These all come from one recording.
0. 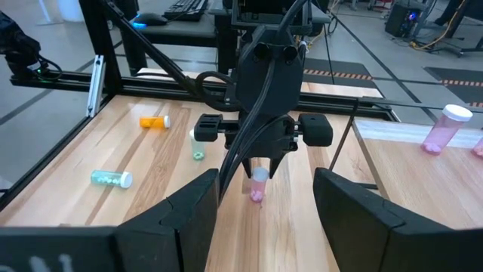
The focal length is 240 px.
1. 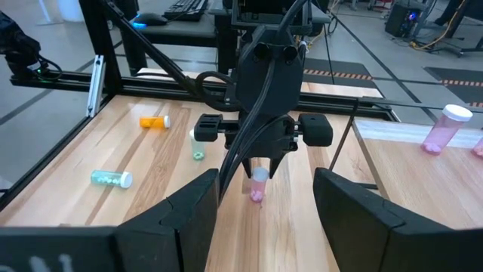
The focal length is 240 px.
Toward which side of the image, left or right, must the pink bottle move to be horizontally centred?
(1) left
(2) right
(1) left
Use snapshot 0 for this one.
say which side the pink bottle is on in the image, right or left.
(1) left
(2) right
(2) right
